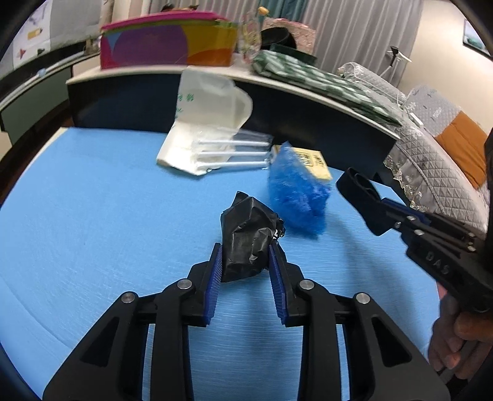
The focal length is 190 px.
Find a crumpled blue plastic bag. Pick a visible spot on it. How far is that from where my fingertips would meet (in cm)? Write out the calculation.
Where the fingertips would meet: pixel (246, 250), depth ≈ 13.1 cm
Crumpled blue plastic bag: pixel (296, 191), depth ≈ 16.4 cm
Ahead = object depth - fingertip depth = 16.4 - 13.1 = 3.3 cm
Right of the fingertips ≈ 4.4 cm
Down from the fingertips ≈ -4.3 cm
Straight-line distance = sqrt(ahead^2 + right^2 + down^2) = sqrt(3.3^2 + 4.4^2 + (-4.3)^2) = 7.0 cm
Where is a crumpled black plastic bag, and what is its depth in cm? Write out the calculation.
Location: (246, 237)
Edge pixels: (251, 196), (253, 276)
Span in the image = sqrt((253 - 251)^2 + (276 - 196)^2) = 80 px
Real span ≈ 5.1 cm
Depth = focal length * real span / span in the image = 190 * 5.1 / 80 = 12.1 cm
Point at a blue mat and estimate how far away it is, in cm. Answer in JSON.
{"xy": [92, 222], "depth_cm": 14.1}
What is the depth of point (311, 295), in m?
0.067
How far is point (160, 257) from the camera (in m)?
0.141
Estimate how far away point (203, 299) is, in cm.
6.9
